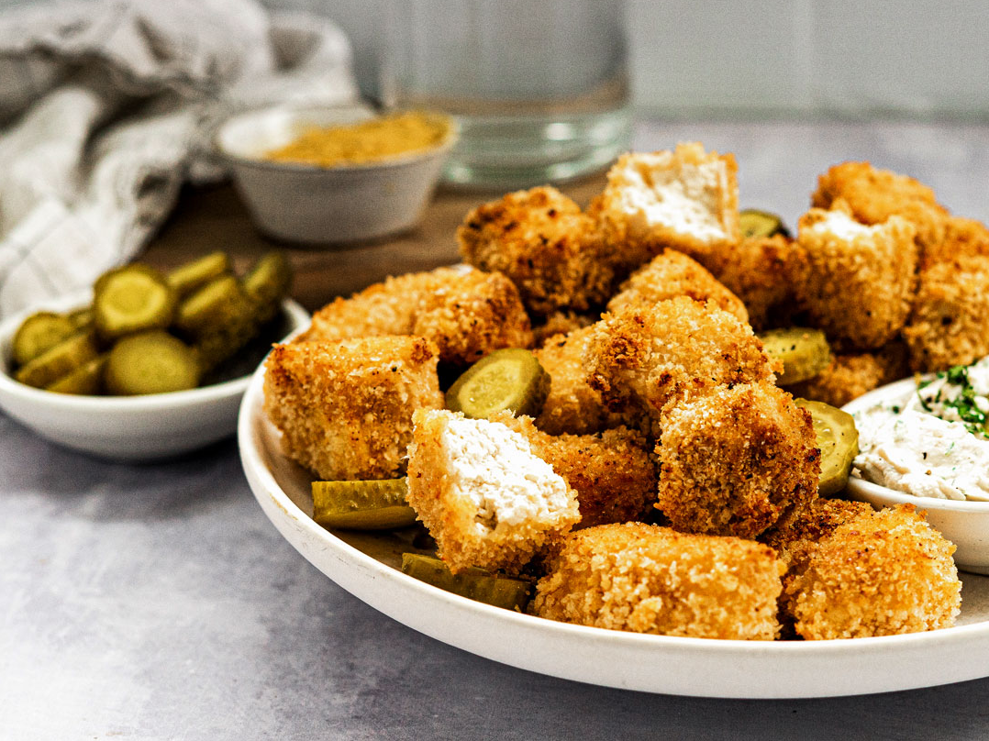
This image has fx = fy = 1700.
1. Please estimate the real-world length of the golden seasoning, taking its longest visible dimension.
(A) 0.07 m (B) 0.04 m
A
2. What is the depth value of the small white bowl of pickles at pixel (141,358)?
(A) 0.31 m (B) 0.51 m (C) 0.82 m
B
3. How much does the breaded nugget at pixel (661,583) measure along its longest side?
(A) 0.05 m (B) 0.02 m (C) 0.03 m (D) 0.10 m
A
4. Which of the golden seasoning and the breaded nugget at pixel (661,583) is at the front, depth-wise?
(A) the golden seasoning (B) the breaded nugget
B
